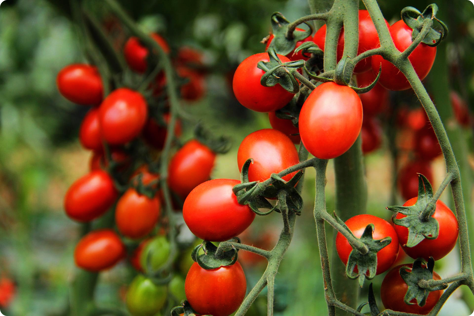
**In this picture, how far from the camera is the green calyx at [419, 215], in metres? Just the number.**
0.309

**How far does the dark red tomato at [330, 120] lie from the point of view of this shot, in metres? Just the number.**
0.298

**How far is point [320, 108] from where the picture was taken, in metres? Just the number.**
0.298

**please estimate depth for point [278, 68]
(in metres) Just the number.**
0.313

